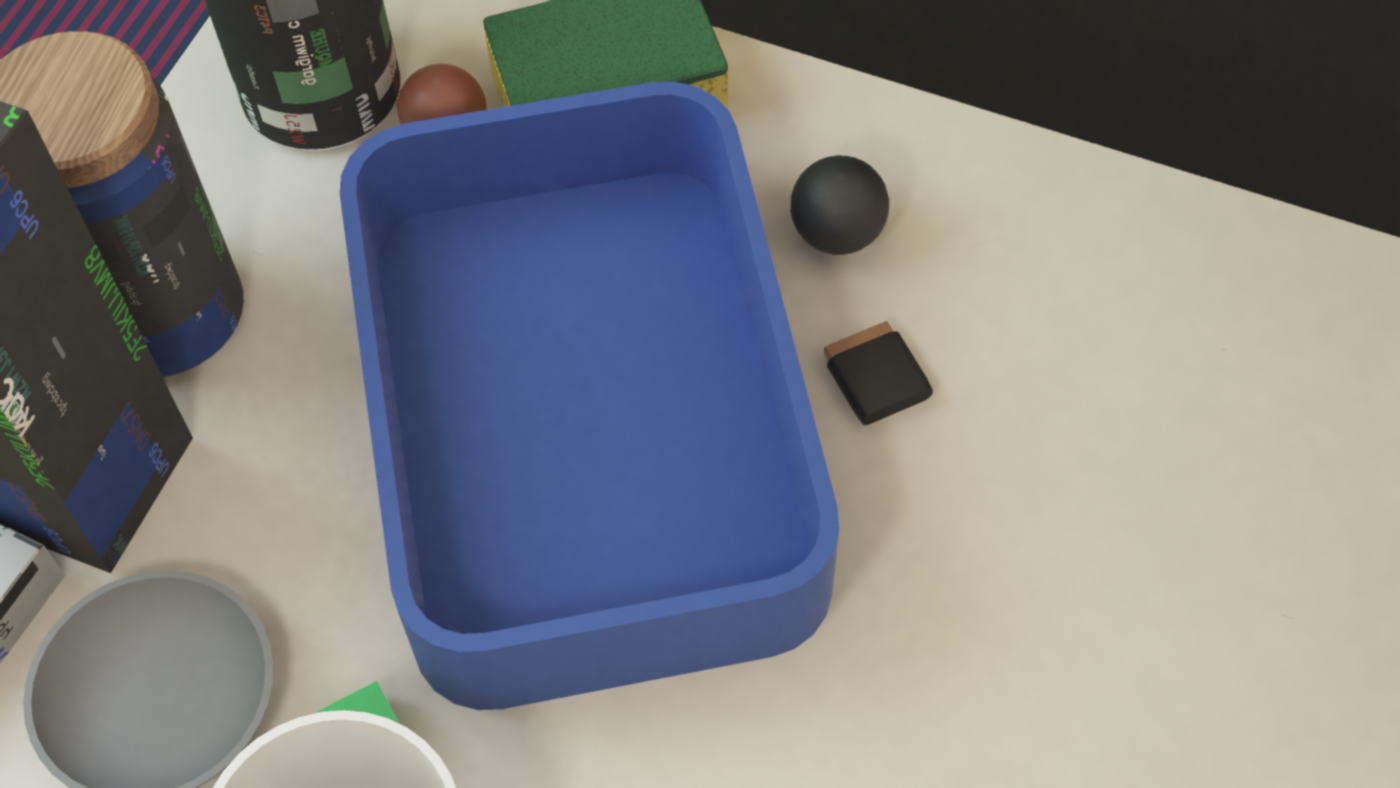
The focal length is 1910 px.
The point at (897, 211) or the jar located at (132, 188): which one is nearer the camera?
the jar located at (132, 188)
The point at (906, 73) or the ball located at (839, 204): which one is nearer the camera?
the ball located at (839, 204)
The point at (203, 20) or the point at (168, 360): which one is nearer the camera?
the point at (168, 360)
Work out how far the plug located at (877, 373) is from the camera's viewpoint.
31.3 inches
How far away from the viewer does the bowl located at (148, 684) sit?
29.0 inches
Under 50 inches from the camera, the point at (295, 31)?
yes
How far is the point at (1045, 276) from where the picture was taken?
32.7 inches
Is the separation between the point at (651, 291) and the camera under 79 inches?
yes
